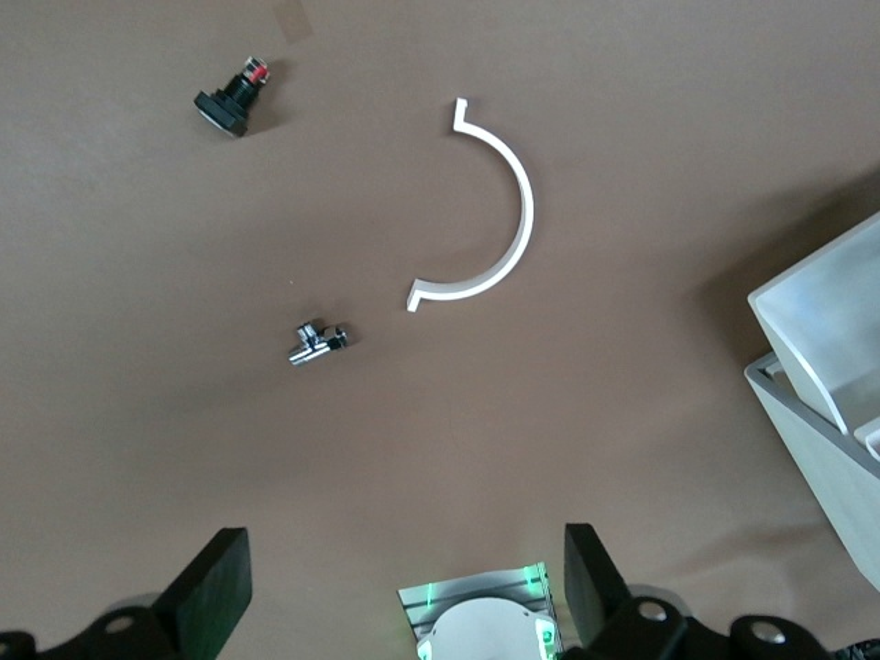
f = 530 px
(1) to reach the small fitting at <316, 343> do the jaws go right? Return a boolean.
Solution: False
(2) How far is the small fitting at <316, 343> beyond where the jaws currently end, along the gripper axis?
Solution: About 36.6 centimeters.
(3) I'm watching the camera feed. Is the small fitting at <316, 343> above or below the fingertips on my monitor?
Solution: Above.
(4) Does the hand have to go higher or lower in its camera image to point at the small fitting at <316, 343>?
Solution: Up.
